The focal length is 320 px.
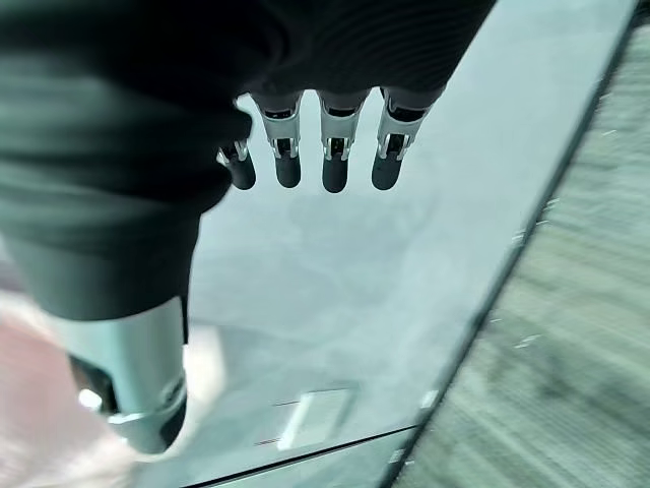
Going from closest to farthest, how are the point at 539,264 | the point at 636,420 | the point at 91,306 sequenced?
the point at 91,306
the point at 636,420
the point at 539,264

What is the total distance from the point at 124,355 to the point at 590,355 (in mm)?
714

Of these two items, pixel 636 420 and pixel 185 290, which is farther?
pixel 636 420

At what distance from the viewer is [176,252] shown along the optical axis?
0.066 m

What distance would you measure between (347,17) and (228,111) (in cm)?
3.0

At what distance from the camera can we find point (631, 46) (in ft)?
1.653

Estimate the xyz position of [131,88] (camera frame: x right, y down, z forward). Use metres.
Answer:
(-0.026, -0.025, 0.047)

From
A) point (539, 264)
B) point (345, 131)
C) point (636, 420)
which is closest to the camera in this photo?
point (345, 131)

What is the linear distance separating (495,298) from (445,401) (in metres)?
0.267

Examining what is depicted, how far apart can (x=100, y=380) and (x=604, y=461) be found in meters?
0.746

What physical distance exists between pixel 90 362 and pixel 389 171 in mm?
141

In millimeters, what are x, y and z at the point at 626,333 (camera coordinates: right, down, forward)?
(503, 120, 507)

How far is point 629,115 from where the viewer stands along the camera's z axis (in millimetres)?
532

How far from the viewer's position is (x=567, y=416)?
561 mm

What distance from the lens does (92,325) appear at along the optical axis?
0.203 ft

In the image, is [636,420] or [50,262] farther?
[636,420]

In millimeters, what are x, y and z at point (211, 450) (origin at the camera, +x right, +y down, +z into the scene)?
(-116, 226, 378)

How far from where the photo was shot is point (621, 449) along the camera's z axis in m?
0.500

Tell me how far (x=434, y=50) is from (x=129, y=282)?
8.4 cm

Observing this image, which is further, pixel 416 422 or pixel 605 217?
pixel 416 422

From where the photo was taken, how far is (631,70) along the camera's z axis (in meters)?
0.519

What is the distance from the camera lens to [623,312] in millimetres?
512

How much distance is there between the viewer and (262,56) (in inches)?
2.38
